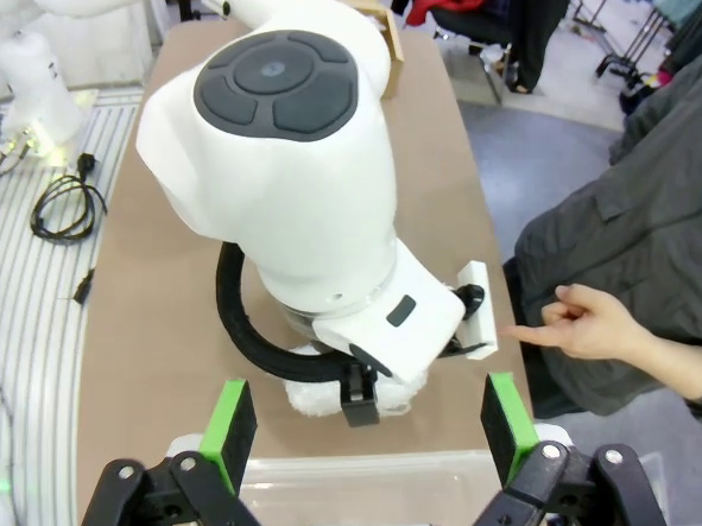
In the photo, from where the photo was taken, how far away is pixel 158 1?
5.852ft

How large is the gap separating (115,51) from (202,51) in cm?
131.2

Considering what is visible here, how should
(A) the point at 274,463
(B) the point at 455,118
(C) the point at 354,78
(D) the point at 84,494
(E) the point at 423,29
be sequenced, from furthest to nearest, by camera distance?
(E) the point at 423,29 → (B) the point at 455,118 → (D) the point at 84,494 → (A) the point at 274,463 → (C) the point at 354,78

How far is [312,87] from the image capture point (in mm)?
156

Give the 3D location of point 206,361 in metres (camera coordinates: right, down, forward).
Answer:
(-0.179, 0.121, 0.505)

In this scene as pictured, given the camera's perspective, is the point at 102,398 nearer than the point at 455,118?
Yes

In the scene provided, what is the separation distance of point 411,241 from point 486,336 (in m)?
0.340

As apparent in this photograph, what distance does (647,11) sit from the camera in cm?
339.1

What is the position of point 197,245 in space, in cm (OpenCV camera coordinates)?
(-21.4, -2.5, 57.7)

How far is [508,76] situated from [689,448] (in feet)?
7.422

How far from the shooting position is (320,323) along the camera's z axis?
25.2 centimetres

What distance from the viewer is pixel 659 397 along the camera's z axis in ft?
4.865

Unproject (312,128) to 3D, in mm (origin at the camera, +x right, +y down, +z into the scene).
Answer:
(-14, -49, 153)

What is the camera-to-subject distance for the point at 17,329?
0.593 m

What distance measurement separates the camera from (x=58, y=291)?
63.8 centimetres

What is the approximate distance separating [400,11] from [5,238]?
221.7 centimetres

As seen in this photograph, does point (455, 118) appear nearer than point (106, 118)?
Yes

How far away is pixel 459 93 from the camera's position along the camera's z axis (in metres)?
2.204

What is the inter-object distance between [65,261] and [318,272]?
0.675 meters

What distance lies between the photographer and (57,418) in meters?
0.543

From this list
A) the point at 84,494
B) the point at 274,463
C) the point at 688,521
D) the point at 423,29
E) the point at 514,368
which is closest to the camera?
the point at 274,463

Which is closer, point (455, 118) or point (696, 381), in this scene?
point (696, 381)

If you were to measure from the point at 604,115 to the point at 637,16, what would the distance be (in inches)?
93.82
